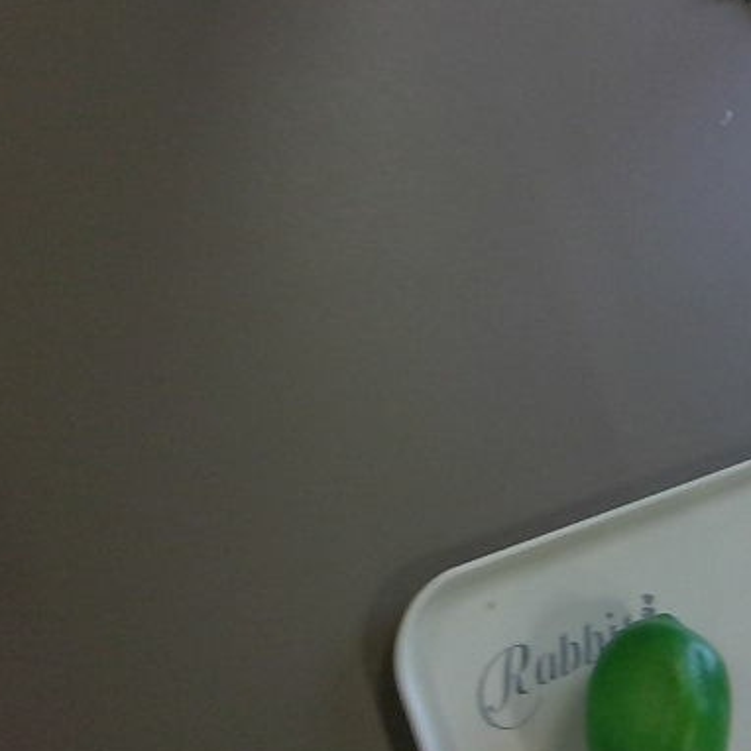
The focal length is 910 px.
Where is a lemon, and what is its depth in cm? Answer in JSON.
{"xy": [657, 698], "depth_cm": 31.2}
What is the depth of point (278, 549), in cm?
31.1
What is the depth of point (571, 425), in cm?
37.1
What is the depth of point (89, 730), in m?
0.276
